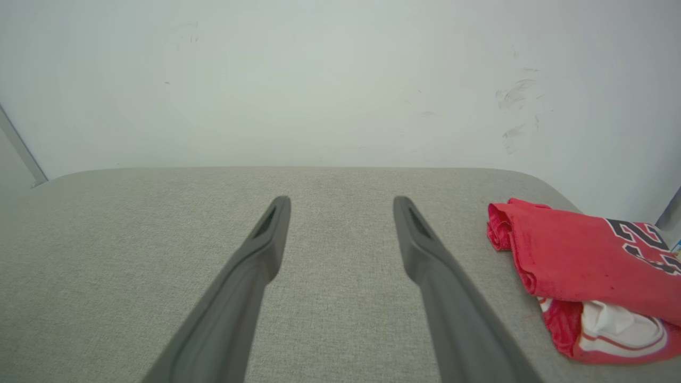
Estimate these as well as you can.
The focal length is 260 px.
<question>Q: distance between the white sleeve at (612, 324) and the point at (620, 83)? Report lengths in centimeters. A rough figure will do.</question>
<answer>~63 cm</answer>
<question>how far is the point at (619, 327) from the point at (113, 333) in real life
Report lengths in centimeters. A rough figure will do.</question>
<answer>~46 cm</answer>
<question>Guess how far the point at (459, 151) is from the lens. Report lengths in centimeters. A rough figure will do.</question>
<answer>~66 cm</answer>
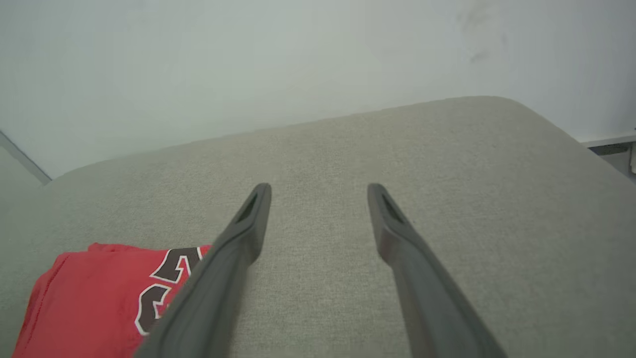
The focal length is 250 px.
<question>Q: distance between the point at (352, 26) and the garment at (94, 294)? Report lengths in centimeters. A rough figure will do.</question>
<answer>~62 cm</answer>
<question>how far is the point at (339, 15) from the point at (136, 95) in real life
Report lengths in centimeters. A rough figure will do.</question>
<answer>~58 cm</answer>
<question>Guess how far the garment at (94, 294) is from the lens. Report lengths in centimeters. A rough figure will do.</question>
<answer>~23 cm</answer>
